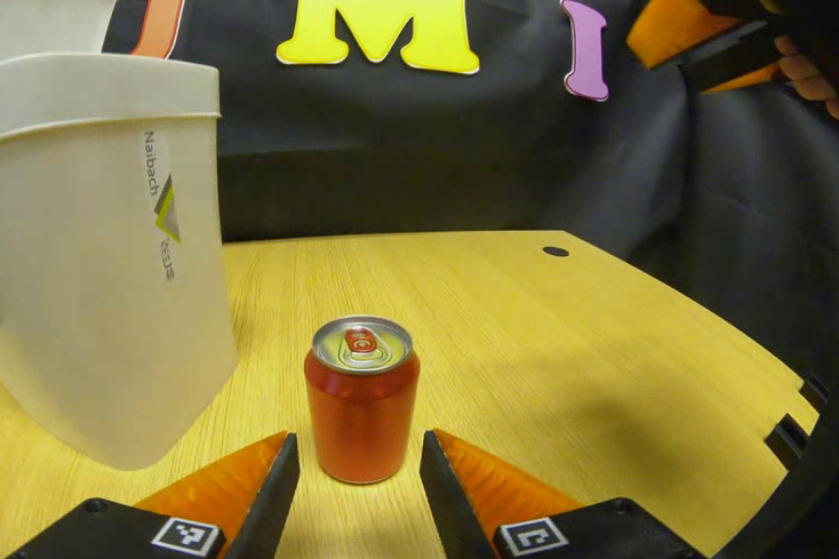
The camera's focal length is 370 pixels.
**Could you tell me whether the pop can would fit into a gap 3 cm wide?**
No

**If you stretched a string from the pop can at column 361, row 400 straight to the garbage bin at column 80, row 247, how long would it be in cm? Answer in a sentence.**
The garbage bin lies at a distance from the pop can of about 15.7 cm.

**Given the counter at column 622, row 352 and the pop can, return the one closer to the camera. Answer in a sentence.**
Of the counter and the pop can, the one in front from the camera's view is the pop can.

